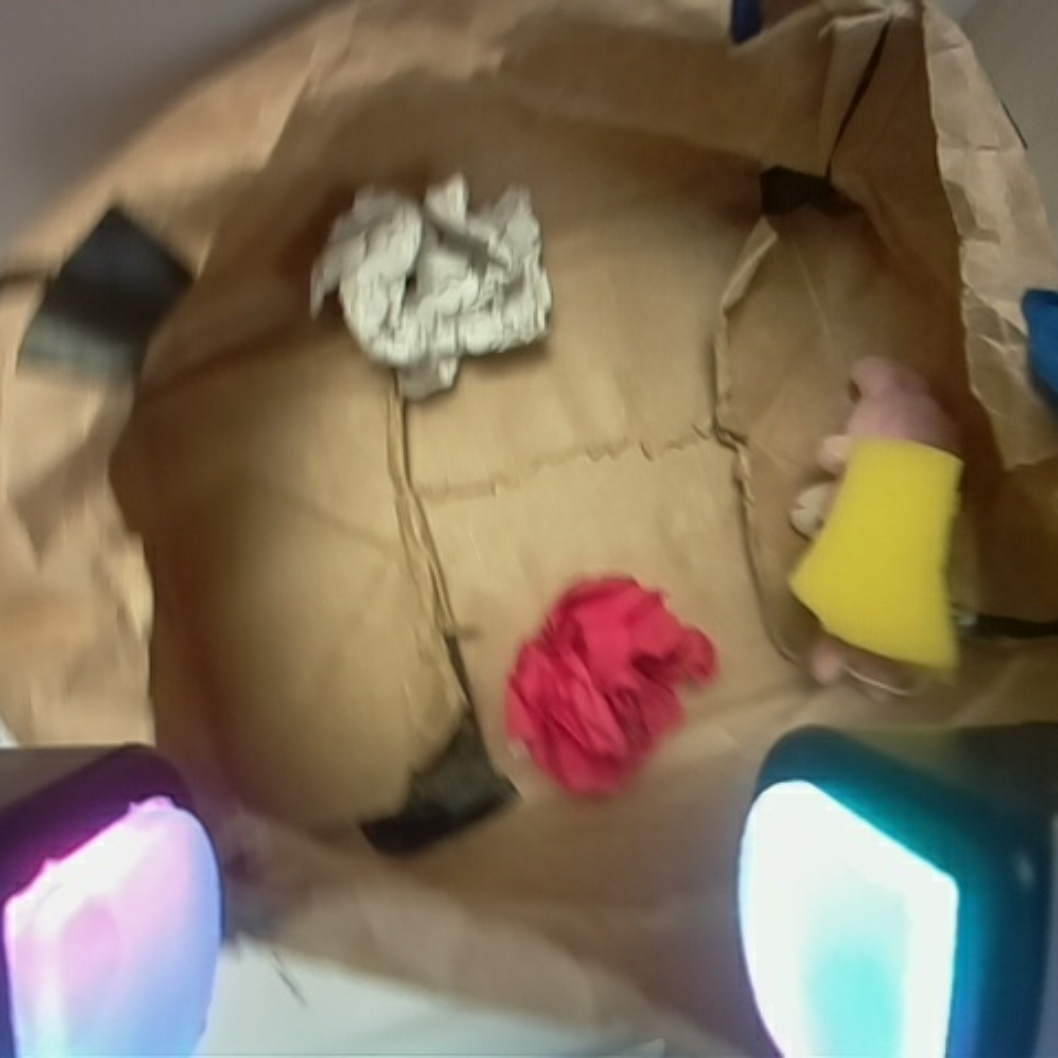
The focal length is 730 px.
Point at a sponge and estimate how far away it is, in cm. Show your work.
Position in the image: (871, 574)
Edge pixels: (871, 651), (878, 439)
Size in pixels = √((878 − 871)² + (651 − 439)²) = 212 px
Actual size ≈ 5.5 cm
Distance = focal length × actual size ÷ size in pixels = 730 × 5.5 ÷ 212 = 18.9 cm
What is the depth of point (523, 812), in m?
0.229
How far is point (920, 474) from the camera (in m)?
0.178
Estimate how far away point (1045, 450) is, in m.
0.147
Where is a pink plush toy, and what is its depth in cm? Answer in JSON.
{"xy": [895, 406], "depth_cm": 22.9}
